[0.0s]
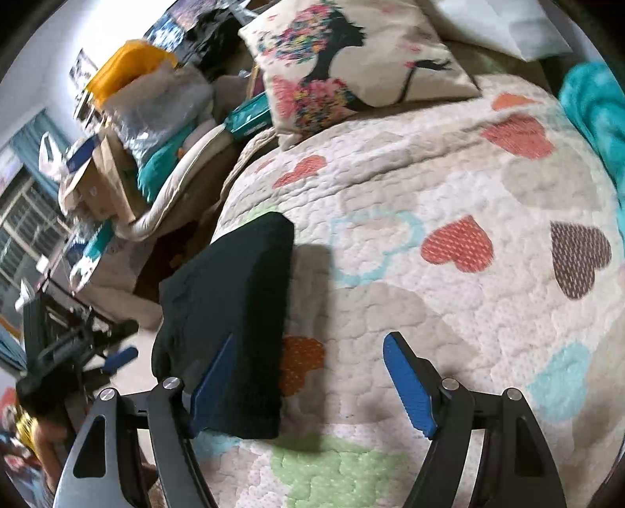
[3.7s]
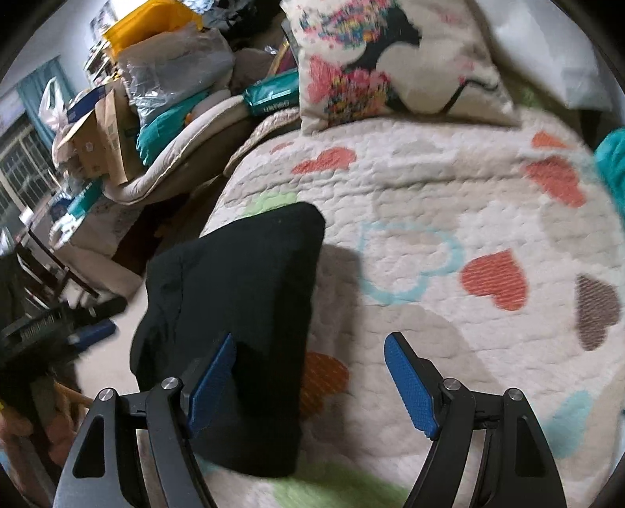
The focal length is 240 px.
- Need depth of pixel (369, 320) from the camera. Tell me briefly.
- The camera sees pixel (369, 320) at a depth of 17.7 cm.
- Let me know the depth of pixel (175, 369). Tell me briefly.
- The depth of pixel (175, 369) is 14.5 cm.
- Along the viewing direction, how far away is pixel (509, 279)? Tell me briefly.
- The camera is separated from pixel (509, 279) by 15.1 cm.
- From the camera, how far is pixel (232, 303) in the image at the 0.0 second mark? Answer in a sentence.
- Measured from the camera, pixel (232, 303) in the image at the 0.0 second mark is 17.5 cm away.
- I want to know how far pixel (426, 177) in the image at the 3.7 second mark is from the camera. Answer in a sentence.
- Pixel (426, 177) in the image at the 3.7 second mark sits 23.5 cm from the camera.
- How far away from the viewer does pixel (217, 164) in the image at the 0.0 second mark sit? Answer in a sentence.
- The photo places pixel (217, 164) in the image at the 0.0 second mark at a depth of 53.6 cm.
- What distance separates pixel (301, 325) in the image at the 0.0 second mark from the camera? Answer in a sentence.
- Pixel (301, 325) in the image at the 0.0 second mark lies at roughly 21.0 cm from the camera.
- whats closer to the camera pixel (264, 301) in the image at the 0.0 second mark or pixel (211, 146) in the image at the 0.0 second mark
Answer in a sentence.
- Of pixel (264, 301) in the image at the 0.0 second mark and pixel (211, 146) in the image at the 0.0 second mark, the lower depth value goes to pixel (264, 301) in the image at the 0.0 second mark.
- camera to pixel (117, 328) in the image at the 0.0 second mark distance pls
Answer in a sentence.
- In camera coordinates, pixel (117, 328) in the image at the 0.0 second mark has a depth of 18.0 cm.
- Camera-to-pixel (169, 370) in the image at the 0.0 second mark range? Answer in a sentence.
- The camera is separated from pixel (169, 370) in the image at the 0.0 second mark by 19.3 cm.
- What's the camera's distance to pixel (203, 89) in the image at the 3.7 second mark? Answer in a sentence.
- The distance between the lens and pixel (203, 89) in the image at the 3.7 second mark is 54.7 cm.
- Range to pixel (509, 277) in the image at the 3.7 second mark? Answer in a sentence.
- Looking through the camera, pixel (509, 277) in the image at the 3.7 second mark is about 15.1 cm away.
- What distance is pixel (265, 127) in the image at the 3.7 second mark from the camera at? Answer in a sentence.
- The range from the camera to pixel (265, 127) in the image at the 3.7 second mark is 45.6 cm.
